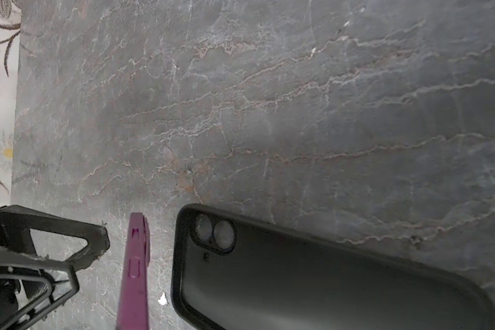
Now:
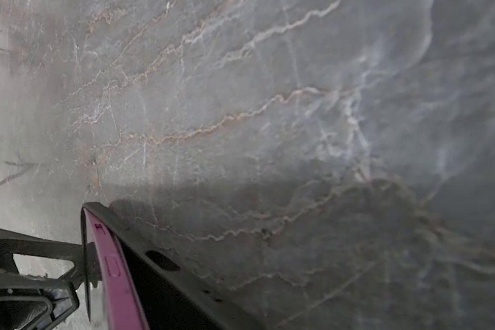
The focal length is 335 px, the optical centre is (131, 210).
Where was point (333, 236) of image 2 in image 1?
[490, 242]
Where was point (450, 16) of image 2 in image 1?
out of view
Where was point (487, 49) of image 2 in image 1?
out of view
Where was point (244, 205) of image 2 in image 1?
[392, 216]
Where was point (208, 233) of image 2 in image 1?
[345, 238]
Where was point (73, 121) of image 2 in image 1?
[160, 131]
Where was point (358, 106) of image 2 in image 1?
out of view
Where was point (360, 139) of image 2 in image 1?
out of view
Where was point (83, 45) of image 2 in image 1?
[187, 66]
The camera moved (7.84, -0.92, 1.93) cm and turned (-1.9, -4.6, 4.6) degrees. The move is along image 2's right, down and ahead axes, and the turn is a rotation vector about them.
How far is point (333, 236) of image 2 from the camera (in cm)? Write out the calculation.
In image 1: (490, 242)
Lens distortion: small
Corrected for the turn = (490, 242) rotated by (1.9, 4.6, -4.6) degrees = (554, 201)
Disparity in x = 554 - 333 = 221 px
Pixels from centre = 554 - 131 = 423 px
Depth = (focal length * move right - pixels from centre * move ahead) / disparity = (335 * 7.84 - 423 * 1.93) / 221 = (2626.4 - 816.39) / 221 = 1810.01 / 221 = 8.2 cm
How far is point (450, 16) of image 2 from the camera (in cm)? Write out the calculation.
In image 1: out of view, so can't triangulate
Depth ~ 6.0 cm
